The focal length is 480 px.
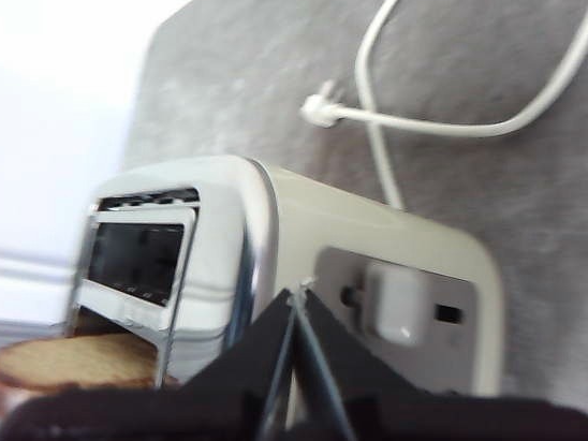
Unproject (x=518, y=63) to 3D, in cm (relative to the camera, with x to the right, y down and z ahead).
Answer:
(14.1, -9.9, 30.0)

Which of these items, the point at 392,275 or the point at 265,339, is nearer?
the point at 265,339

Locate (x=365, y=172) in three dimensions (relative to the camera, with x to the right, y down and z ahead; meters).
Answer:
(0.059, -0.040, 0.396)

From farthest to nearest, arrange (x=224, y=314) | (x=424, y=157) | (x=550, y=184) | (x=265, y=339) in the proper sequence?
(x=424, y=157)
(x=550, y=184)
(x=224, y=314)
(x=265, y=339)

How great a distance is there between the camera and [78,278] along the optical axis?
0.325m

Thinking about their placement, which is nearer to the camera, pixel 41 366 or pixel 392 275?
pixel 392 275

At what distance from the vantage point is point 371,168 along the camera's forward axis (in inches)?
15.37

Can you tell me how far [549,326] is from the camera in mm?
258

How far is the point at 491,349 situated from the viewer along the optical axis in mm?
251

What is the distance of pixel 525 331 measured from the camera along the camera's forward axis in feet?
0.879

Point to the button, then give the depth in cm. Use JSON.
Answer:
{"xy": [399, 302], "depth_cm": 17.0}

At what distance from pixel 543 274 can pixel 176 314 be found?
196mm

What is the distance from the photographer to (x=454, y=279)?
236 millimetres

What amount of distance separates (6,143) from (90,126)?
15.3 cm

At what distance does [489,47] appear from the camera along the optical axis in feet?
1.048

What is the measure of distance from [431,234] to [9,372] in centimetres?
21.4

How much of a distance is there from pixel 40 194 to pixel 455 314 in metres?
0.975

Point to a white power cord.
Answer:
[467,131]

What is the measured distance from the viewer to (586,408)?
23.7 cm
